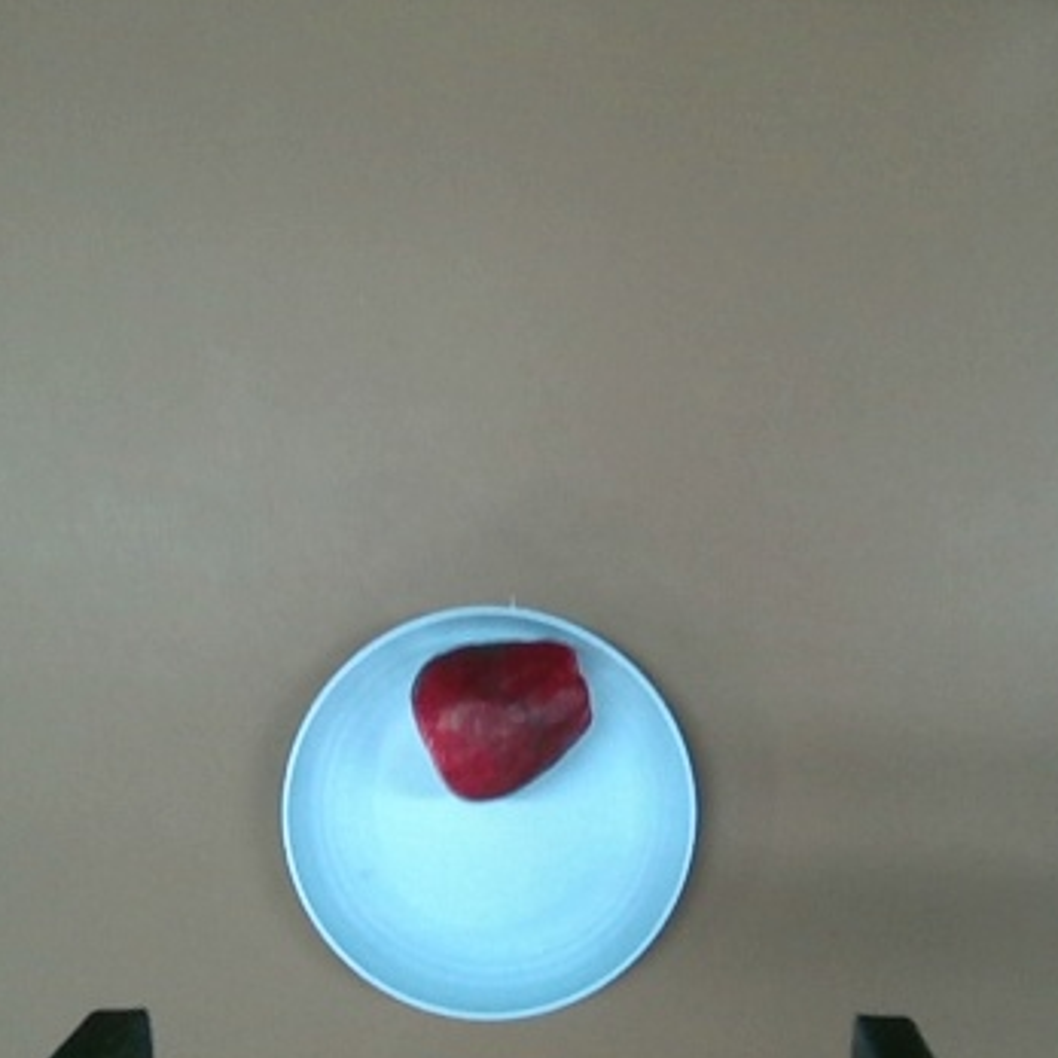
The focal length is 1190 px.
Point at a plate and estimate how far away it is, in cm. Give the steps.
Location: (489, 913)
Edge pixels: (285, 812), (696, 812)
Span in pixels = 696 − 285 = 411 px
True span ≈ 19.8 cm
Depth = focal length × true span / span in pixels = 1190 × 19.8 / 411 = 57.3 cm
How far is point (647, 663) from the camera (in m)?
0.592
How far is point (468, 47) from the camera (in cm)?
58.8
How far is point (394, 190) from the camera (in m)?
0.588
